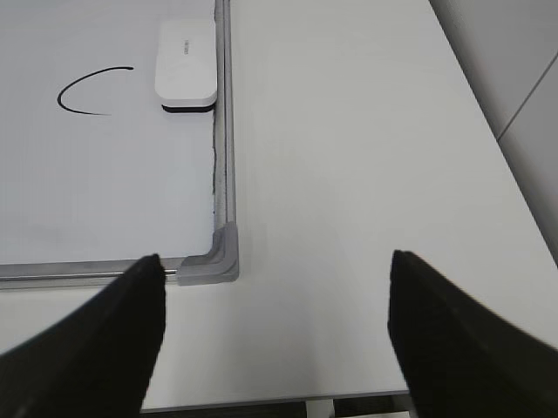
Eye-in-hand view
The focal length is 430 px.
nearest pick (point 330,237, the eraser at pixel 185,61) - Point 330,237.
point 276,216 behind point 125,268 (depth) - 5.0cm.
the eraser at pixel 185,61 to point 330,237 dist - 23.7cm.
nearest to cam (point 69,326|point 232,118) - Point 69,326.
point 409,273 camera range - 10.5cm.
